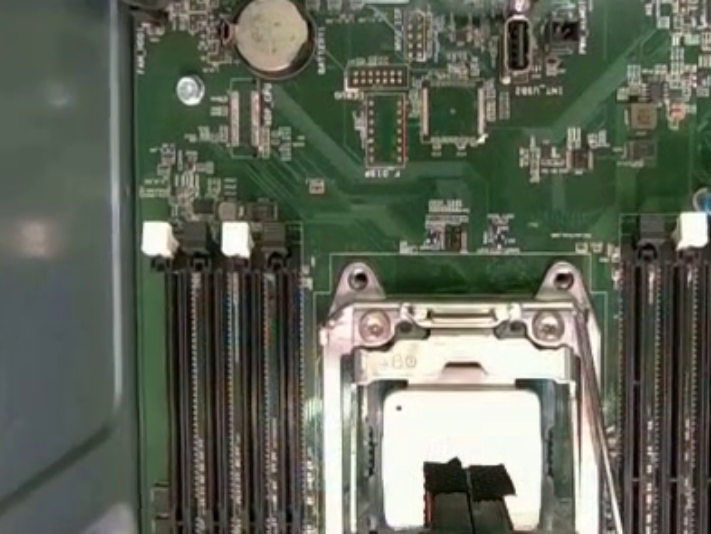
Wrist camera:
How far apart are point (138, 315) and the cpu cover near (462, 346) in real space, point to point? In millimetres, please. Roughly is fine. around 91 millimeters
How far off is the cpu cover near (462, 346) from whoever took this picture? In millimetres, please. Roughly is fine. around 192 millimeters
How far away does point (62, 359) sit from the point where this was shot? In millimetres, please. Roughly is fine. around 178 millimeters
